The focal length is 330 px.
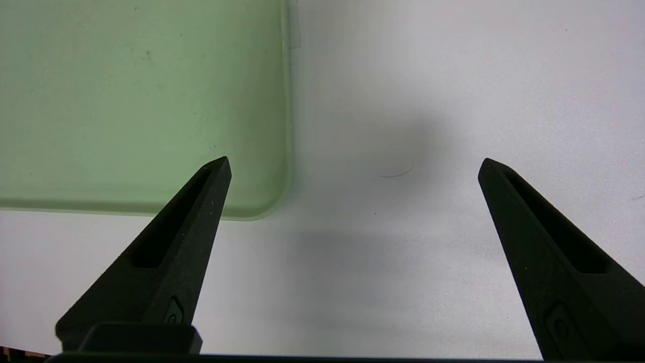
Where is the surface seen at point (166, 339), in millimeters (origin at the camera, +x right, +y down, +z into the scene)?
(-30, 29, 61)

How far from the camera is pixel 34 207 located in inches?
10.72

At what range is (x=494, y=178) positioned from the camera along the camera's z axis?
0.116m

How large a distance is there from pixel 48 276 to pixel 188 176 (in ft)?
0.574

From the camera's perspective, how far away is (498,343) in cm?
19.8

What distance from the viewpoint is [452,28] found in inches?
7.31

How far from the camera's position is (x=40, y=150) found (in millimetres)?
265

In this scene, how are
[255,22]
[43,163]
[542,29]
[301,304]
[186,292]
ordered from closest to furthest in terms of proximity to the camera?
[186,292] → [542,29] → [255,22] → [301,304] → [43,163]

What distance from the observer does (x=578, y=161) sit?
0.586 ft

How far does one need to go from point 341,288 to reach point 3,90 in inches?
12.36

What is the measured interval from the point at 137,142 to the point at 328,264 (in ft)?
0.546

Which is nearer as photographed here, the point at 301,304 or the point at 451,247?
the point at 451,247

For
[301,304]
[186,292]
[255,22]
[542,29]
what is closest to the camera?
[186,292]

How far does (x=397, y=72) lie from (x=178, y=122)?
0.153m

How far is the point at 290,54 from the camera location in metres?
0.208

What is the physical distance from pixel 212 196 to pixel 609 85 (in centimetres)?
20.5

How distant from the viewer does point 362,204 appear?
21.0 cm

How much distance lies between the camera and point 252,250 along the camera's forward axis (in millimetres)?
233

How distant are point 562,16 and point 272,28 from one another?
164 millimetres

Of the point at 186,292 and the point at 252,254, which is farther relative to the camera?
the point at 252,254

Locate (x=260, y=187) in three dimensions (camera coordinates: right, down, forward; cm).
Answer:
(-4.4, 0.2, 22.3)

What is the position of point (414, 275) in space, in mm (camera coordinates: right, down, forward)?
(57, 57, 208)
